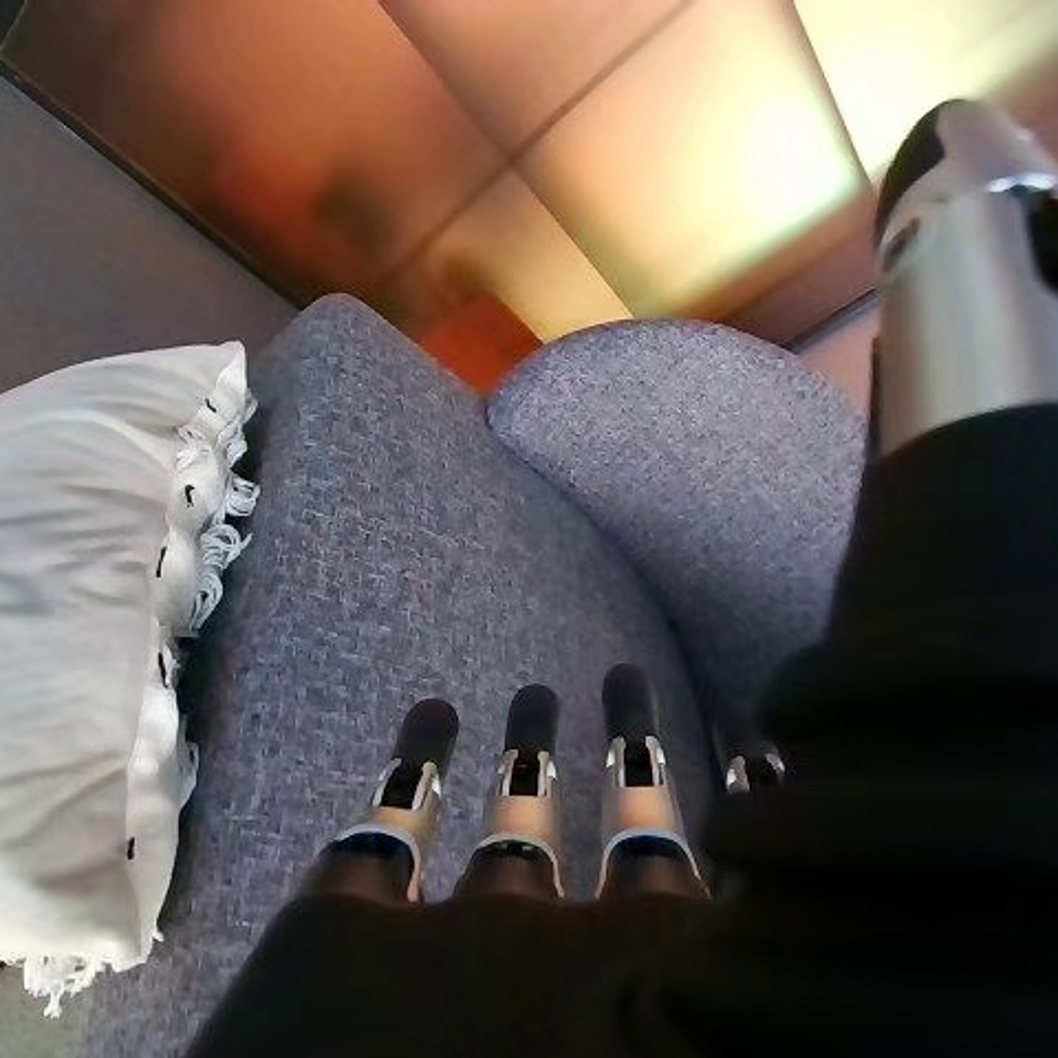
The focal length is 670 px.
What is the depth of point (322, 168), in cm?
103.8
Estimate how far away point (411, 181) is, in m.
1.063
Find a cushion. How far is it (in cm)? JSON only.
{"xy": [20, 660], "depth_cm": 34.6}
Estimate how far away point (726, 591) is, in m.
0.848
